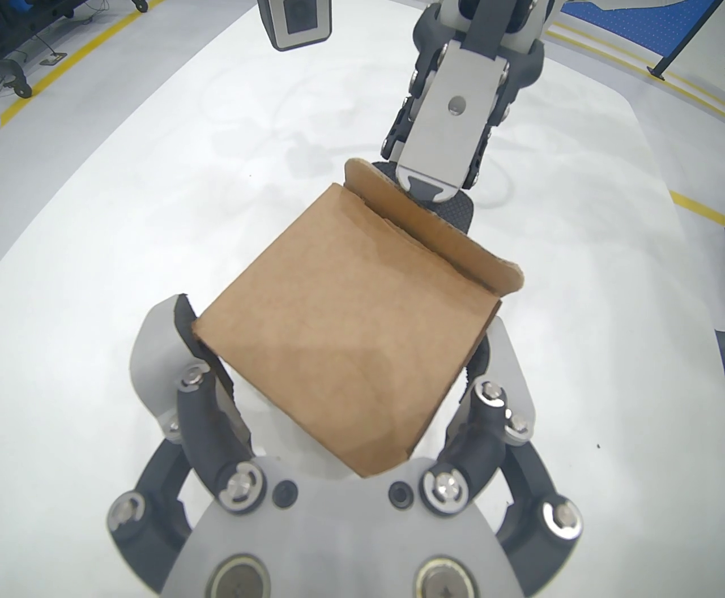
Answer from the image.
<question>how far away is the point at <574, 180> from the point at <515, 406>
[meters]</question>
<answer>0.319 m</answer>
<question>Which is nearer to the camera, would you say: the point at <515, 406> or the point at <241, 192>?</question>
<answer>the point at <515, 406></answer>
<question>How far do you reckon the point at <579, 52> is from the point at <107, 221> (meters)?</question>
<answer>3.190 m</answer>
